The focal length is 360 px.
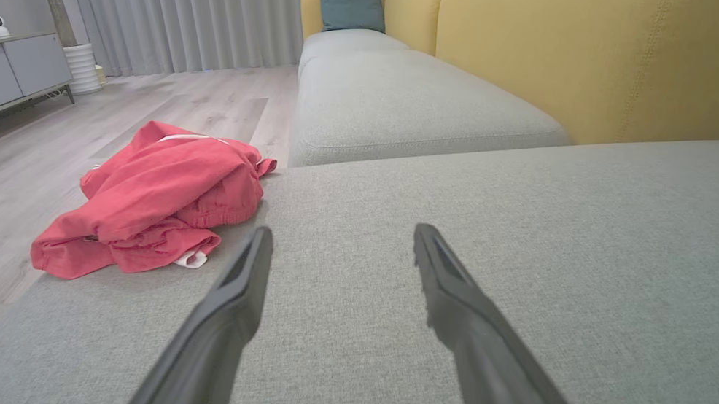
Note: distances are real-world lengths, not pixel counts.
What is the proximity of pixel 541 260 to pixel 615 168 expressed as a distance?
22.7 centimetres

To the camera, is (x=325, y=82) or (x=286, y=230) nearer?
(x=286, y=230)

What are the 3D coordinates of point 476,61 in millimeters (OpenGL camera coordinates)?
(389, 469, -1207)

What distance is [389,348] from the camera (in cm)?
22.9

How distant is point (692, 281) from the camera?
268 mm

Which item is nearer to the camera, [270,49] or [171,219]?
[171,219]

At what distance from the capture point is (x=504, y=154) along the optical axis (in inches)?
19.72

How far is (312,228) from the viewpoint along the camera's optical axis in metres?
0.342

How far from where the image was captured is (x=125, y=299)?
276mm

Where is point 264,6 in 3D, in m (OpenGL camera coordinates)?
(-0.904, 1.856, -3.329)

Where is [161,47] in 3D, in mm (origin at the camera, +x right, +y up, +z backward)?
(-1928, 1507, -3348)

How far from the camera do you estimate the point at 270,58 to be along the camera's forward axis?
3.546 meters

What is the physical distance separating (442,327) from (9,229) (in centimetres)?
149.4

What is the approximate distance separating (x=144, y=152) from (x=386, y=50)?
1.333m

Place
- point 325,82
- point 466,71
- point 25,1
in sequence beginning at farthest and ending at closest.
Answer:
1. point 25,1
2. point 466,71
3. point 325,82

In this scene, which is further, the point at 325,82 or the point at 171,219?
the point at 325,82

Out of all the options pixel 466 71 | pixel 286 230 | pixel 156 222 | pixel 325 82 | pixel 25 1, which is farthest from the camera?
pixel 25 1

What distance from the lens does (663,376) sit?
21.0 centimetres

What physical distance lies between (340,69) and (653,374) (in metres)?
1.101

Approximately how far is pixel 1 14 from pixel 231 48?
1.735m

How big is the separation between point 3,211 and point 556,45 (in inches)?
69.63

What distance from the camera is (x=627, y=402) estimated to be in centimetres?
20.0

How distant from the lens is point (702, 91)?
623mm
